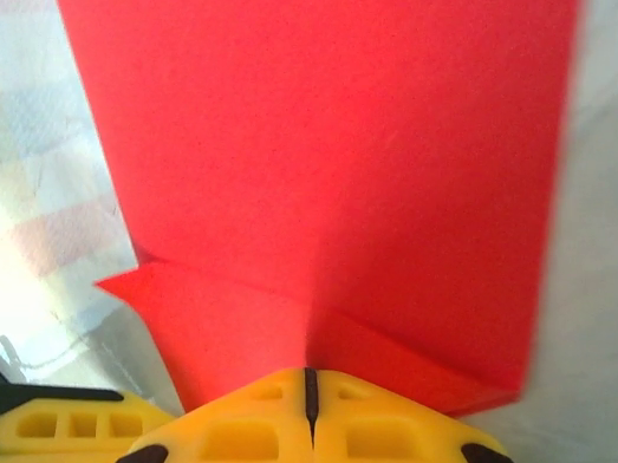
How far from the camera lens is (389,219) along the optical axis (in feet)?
0.221

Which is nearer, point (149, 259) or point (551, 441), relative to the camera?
point (551, 441)

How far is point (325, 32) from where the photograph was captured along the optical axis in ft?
0.201

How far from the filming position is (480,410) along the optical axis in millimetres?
71

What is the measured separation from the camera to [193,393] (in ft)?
0.452

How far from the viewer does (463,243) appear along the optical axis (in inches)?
2.41

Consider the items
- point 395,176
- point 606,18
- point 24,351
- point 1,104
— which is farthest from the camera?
point 24,351

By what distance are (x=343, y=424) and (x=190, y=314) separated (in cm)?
5.8

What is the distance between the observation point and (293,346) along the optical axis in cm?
9.6

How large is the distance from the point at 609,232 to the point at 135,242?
0.108 m

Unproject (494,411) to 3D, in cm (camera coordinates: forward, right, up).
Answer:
(6.9, 2.8, -2.7)

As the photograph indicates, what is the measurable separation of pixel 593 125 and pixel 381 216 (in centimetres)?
3.0

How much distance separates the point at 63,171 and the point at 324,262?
0.098 meters

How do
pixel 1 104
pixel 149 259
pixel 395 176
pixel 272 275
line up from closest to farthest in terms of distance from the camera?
pixel 395 176 < pixel 272 275 < pixel 149 259 < pixel 1 104

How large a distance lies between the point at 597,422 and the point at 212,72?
0.077 meters

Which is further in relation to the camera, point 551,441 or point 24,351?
point 24,351

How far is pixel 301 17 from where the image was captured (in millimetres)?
63

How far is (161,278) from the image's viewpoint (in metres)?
0.116

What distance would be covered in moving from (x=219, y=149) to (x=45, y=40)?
64 millimetres

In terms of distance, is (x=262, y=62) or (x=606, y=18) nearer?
(x=606, y=18)

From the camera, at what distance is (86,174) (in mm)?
127

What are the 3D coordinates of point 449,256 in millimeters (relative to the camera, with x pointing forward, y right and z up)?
(63, 19, -3)

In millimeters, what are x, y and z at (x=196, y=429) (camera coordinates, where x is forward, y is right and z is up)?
(67, -16, -29)
